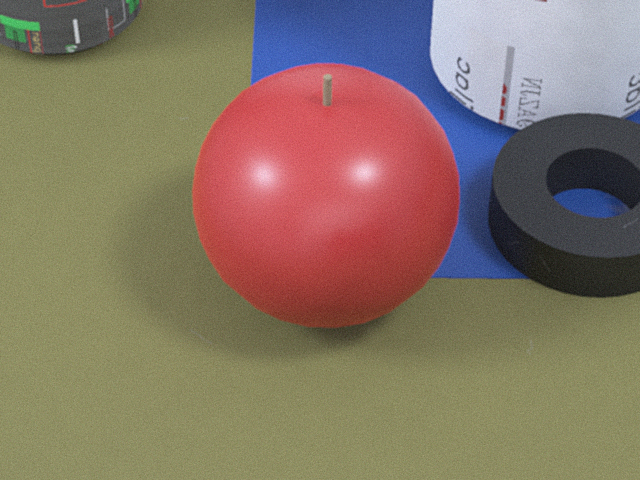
Could you tell me how far apart point <10, 428> and point <187, 181> really are? [cm] Just the number.
11.4
Who's farther from the camera here, point <509, 245> or point <149, 31>?
point <149, 31>
Give me the depth of point <10, 428>. [cm] Just the number.
49.0
Range to point <364, 271>? [cm] Just the number.
47.3
